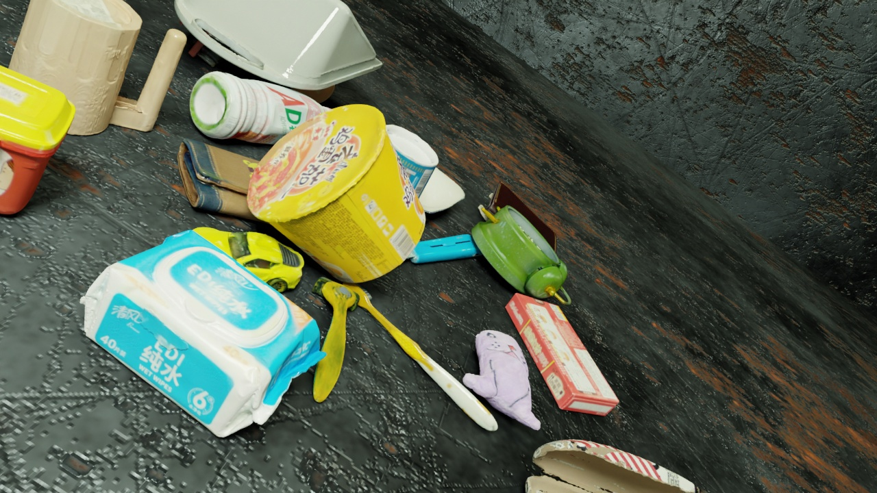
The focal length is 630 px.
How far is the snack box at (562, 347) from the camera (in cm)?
71.0
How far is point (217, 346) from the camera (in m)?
0.38
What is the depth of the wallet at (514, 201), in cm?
90.9
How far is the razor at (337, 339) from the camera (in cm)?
50.8
